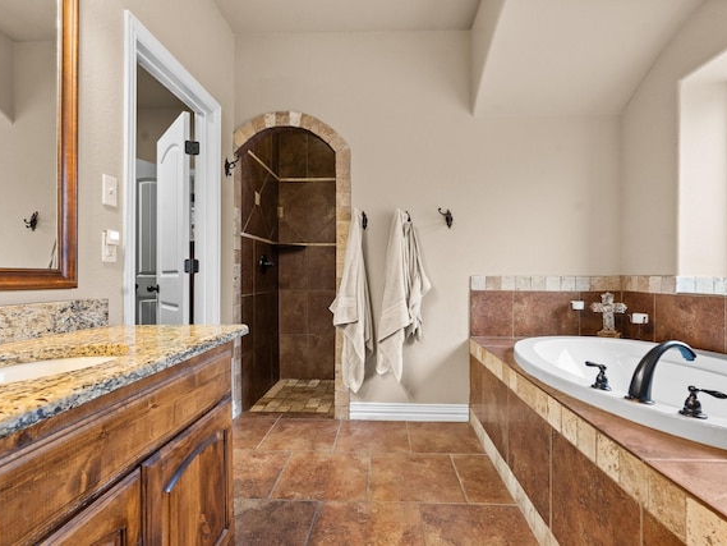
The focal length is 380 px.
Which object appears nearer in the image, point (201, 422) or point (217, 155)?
point (201, 422)

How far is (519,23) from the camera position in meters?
1.93

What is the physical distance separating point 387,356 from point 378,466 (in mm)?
667

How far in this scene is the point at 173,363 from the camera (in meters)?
0.83

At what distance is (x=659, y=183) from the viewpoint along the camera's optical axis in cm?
206

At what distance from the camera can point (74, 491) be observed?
0.59 metres

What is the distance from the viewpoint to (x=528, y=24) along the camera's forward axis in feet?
6.36

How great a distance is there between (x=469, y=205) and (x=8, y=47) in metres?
2.20

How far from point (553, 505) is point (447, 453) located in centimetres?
84

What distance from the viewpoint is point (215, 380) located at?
1.09 metres

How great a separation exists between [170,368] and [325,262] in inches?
109

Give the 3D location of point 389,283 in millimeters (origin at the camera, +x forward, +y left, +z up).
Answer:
(2412, -166, -65)

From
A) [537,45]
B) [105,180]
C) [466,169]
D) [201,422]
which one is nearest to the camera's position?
[201,422]

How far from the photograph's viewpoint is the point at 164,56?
1.80m

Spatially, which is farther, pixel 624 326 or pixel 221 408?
pixel 624 326

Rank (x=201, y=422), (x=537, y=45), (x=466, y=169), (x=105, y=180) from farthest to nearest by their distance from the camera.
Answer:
(x=466, y=169), (x=537, y=45), (x=105, y=180), (x=201, y=422)

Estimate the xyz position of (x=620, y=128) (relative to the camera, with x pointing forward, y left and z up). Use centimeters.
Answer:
(242, -168, 94)

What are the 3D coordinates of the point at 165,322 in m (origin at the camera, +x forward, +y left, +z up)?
(2.33, 1.20, -0.30)

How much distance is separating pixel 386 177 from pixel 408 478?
5.79 ft

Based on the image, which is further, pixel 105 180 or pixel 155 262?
pixel 155 262

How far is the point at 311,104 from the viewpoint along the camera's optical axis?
8.43 feet

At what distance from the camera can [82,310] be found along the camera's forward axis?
1.28m

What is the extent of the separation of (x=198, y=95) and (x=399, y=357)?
6.34ft
